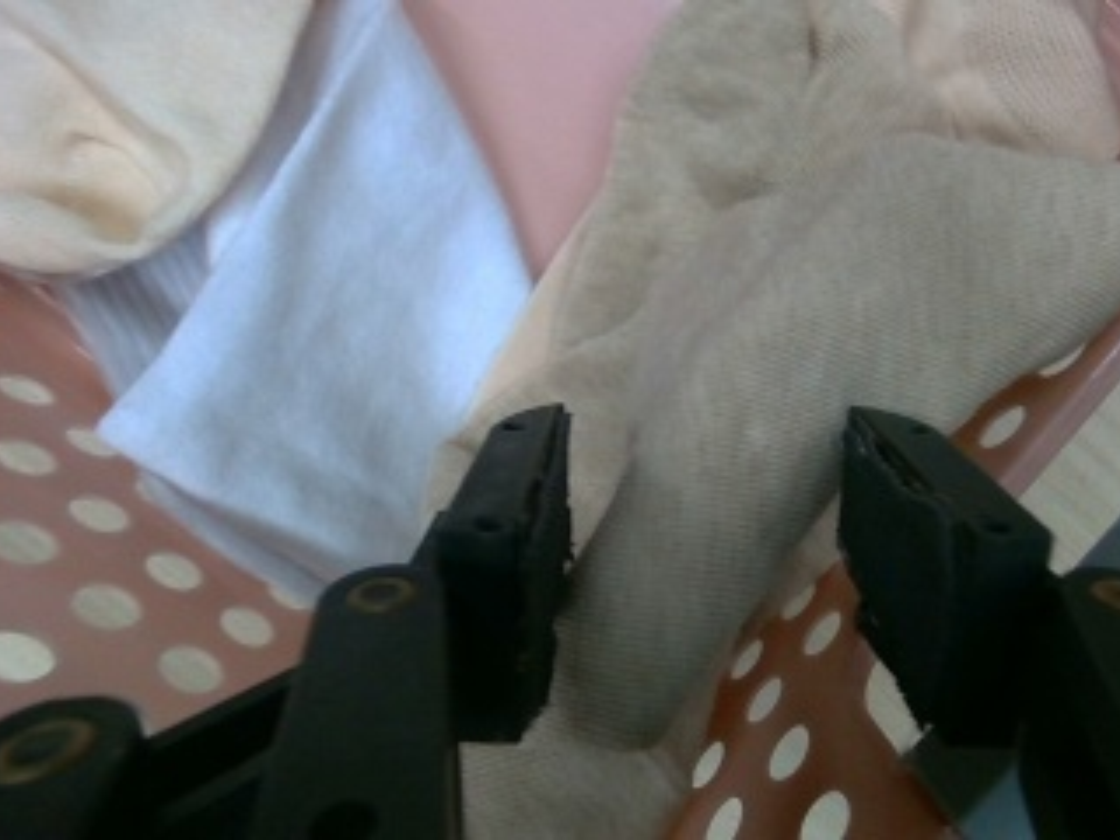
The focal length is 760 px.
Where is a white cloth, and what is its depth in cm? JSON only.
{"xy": [299, 400], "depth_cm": 13.0}
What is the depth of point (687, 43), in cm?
13.8
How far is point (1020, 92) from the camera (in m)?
0.143
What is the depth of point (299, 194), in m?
0.125
